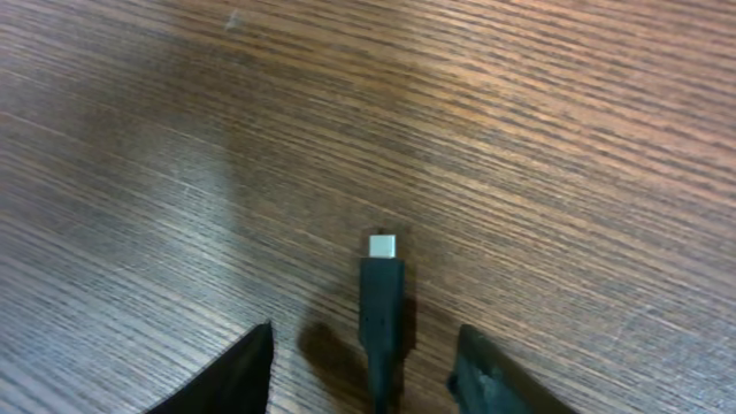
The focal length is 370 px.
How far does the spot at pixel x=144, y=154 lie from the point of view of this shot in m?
That's 0.123 m.

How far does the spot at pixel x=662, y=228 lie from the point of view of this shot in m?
That's 0.093 m.

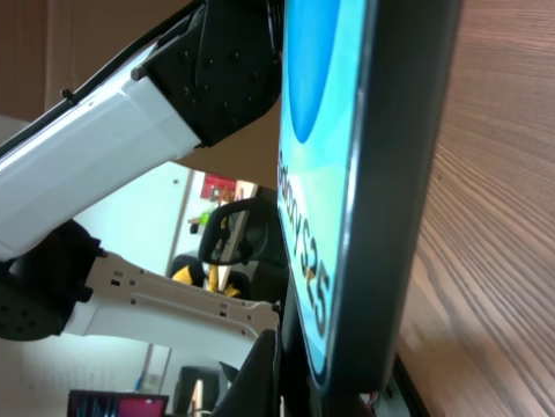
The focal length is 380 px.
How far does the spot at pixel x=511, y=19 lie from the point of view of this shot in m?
That's 0.383 m.

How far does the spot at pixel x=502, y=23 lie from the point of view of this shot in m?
That's 0.394 m.

